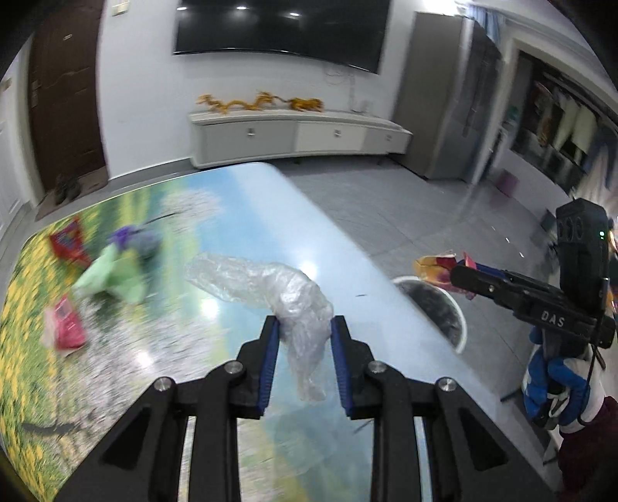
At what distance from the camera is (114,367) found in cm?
15.0

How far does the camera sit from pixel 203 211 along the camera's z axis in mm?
328

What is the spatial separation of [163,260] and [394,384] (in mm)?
276

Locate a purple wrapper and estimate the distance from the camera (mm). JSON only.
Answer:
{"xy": [133, 238], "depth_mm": 208}

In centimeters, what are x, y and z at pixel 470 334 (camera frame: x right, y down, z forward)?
(67.9, 30.8, 77.3)

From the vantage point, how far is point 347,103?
164.6cm

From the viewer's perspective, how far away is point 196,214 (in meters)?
0.320

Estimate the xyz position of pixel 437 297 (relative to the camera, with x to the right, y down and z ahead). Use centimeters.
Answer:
(34.1, 9.7, 54.2)

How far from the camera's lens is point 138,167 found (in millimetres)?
1201

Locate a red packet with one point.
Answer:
(67, 241)

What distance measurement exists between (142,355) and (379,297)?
25.5 centimetres

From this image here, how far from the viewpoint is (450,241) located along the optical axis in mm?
1249

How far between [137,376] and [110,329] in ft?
0.212

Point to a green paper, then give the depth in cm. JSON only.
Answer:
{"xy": [116, 274], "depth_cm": 19.3}

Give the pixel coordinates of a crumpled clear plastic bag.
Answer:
(270,286)

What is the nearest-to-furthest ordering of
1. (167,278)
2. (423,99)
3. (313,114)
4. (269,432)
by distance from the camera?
(269,432), (167,278), (313,114), (423,99)

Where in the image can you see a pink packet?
(65,328)

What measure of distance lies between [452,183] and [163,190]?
2.635 m

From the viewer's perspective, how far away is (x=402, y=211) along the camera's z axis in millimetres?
1397

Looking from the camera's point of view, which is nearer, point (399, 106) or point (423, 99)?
point (423, 99)

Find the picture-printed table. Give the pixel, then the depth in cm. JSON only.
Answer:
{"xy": [247, 216], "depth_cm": 33.1}

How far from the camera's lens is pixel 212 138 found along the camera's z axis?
1.110 meters

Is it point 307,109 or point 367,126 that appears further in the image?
point 367,126
